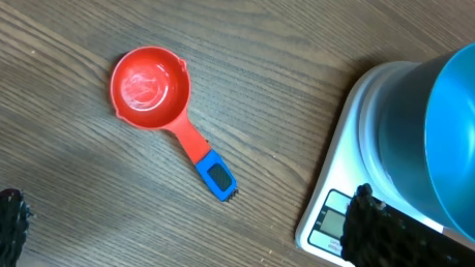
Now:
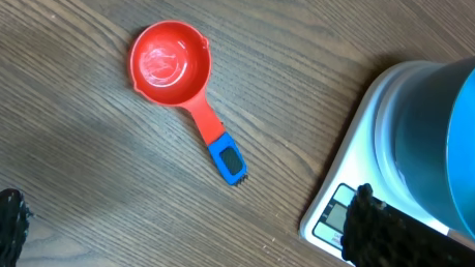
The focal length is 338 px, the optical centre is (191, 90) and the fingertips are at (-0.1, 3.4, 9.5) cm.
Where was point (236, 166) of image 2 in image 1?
[225, 182]
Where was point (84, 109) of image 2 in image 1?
[70, 139]
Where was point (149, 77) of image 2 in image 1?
[131, 103]
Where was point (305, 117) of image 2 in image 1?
[290, 127]
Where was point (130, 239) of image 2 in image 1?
[126, 265]
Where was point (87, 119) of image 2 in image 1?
[74, 149]
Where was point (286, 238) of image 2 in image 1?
[282, 249]
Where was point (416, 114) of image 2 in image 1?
[396, 113]
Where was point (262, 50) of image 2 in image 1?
[241, 65]
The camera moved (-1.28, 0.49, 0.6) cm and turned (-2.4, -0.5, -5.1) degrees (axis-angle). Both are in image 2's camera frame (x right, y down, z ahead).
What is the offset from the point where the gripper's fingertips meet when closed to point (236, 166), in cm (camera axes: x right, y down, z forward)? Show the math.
In image 1: (225, 182)
Lens distortion: small
Without the rotation = (225, 182) rotated by (2.4, 0.5, 5.1) degrees = (220, 170)
Disparity in x = 220 - 236 = -16 px
Pixels from centre = 220 - 191 = 29 px
Depth = (focal length * move right - pixels from centre * move ahead) / disparity = (338 * (-1.28) - 29 * 0.6) / (-16) = (-432.64 - 17.4) / (-16) = -450.04 / (-16) = 28.1 cm
Right of the camera = (x - centre x) * depth / focal length = (236 - 191) * 28.1 / 338 = 3.7 cm
Down from the camera = (y - centre y) * depth / focal length = (166 - 90) * 28.1 / 338 = 6.3 cm
From the fingertips = (right, down, depth) - fingertips = (3.7, 6.3, 28.1) - (-0.1, 3.4, 9.5) = (3.8, 2.9, 18.6) cm
Is that point where the fingertips would close? no
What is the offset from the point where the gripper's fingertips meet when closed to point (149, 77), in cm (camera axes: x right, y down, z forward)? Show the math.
In image 1: (131, 103)
Lens distortion: small
Without the rotation = (131, 103) rotated by (2.4, 0.5, 5.1) degrees = (134, 84)
Disparity in x = 134 - 149 = -15 px
Pixels from centre = 134 - 191 = -57 px
Depth = (focal length * move right - pixels from centre * move ahead) / disparity = (338 * (-1.28) - (-57) * 0.6) / (-15) = (-432.64 - (-34.2)) / (-15) = -398.44 / (-15) = 26.6 cm
Right of the camera = (x - centre x) * depth / focal length = (149 - 191) * 26.6 / 338 = -3.3 cm
Down from the camera = (y - centre y) * depth / focal length = (77 - 90) * 26.6 / 338 = -1.0 cm
From the fingertips = (right, down, depth) - fingertips = (-3.3, -1.0, 26.6) - (-0.1, 3.4, 9.5) = (-3.2, -4.4, 17.1) cm
Is that point where the fingertips would close? no
